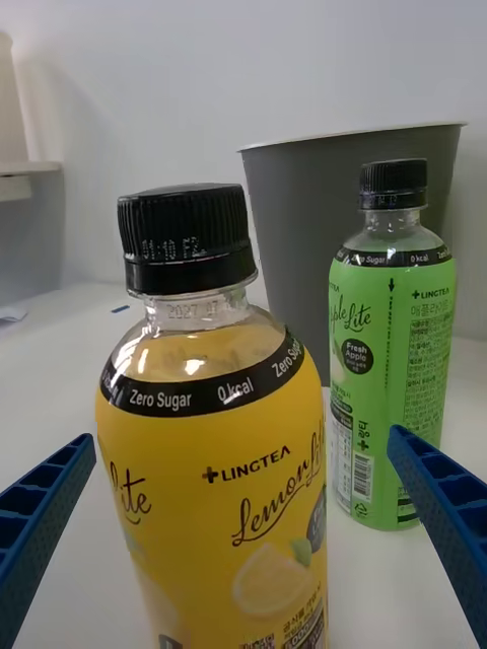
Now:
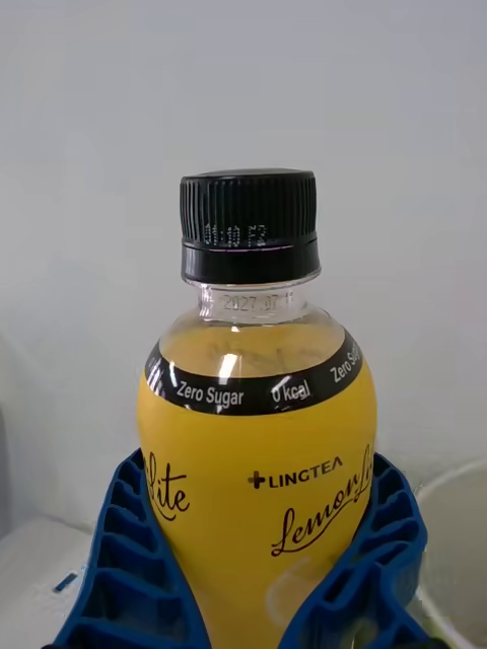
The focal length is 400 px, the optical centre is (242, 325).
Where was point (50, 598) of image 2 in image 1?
[107, 315]
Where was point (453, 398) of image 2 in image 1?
out of view
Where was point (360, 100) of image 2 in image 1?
out of view
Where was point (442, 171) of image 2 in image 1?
out of view
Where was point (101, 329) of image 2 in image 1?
[190, 37]
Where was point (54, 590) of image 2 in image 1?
[111, 311]
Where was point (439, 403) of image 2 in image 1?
out of view
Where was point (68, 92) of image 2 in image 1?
out of view
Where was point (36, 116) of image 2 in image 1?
out of view
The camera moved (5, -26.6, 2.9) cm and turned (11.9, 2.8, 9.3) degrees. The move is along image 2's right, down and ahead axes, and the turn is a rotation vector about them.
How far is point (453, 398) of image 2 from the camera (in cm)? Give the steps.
Same point in image 1: out of view, so can't triangulate
Depth ~ 35.1 cm
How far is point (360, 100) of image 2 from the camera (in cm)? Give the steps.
Same point in image 1: out of view, so can't triangulate
Depth ~ 34.1 cm
